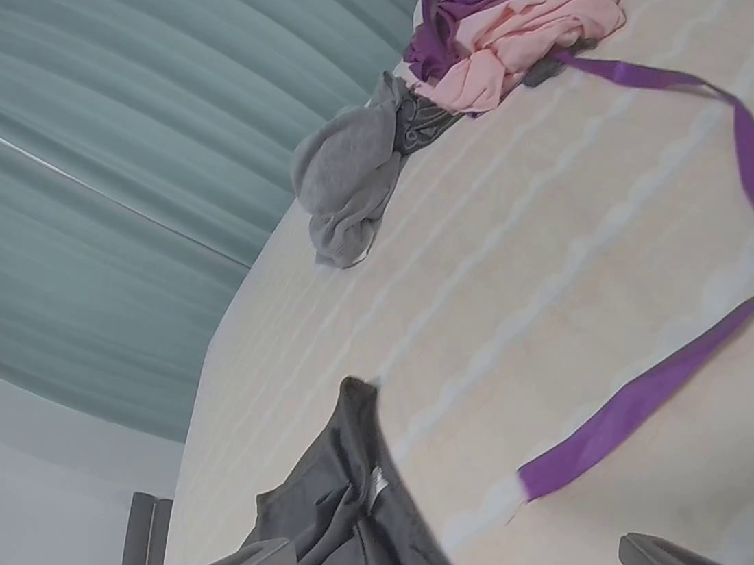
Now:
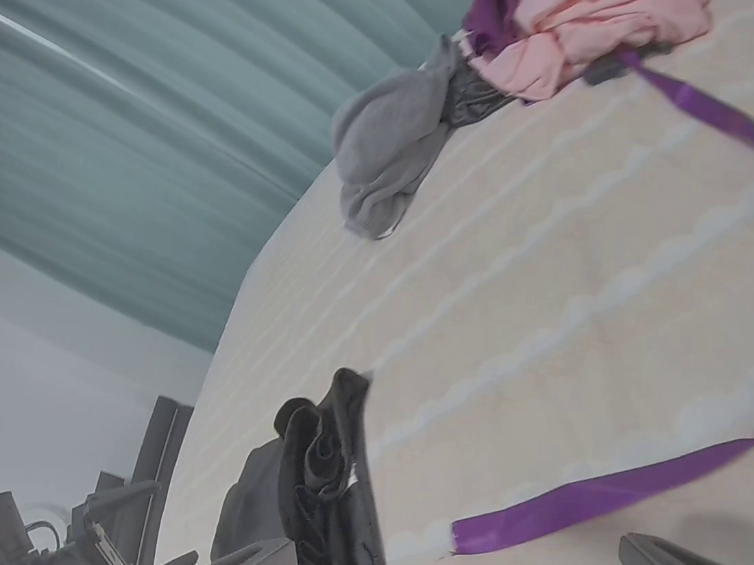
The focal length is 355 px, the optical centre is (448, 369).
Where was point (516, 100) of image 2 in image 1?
[464, 116]
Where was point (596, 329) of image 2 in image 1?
[602, 258]
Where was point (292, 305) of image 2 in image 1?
[269, 355]
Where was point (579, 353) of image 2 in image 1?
[593, 281]
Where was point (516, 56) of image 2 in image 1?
[461, 74]
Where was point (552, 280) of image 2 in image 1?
[546, 236]
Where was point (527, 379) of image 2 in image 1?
[550, 319]
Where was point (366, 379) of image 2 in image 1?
[373, 386]
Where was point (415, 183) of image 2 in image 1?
[380, 209]
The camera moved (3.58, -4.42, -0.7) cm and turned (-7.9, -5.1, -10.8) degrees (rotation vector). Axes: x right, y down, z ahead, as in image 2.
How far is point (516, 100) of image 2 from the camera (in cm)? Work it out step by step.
Same point in image 1: (464, 116)
Lens distortion: too large to triangulate
Estimated depth ≈ 33.5 cm
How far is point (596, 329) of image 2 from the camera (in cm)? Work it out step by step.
Same point in image 1: (602, 258)
Lens distortion: too large to triangulate
Estimated depth ≈ 16.5 cm
